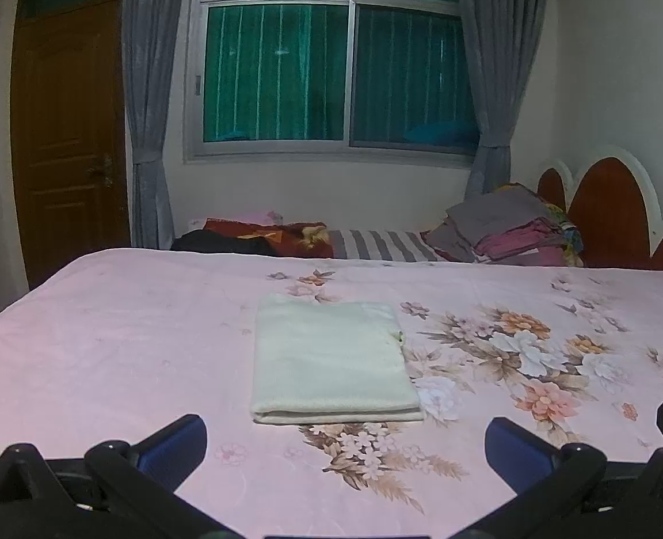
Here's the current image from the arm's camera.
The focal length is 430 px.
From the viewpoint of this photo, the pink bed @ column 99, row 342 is 0.55 meters away.
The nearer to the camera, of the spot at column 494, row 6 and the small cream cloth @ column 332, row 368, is the small cream cloth @ column 332, row 368.
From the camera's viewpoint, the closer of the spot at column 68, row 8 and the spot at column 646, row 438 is the spot at column 646, row 438.
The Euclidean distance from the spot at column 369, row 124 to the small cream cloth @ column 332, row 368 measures 2.06 meters.
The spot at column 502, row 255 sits 1.75 meters from the camera.
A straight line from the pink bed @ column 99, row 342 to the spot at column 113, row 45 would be 2.21 meters long.
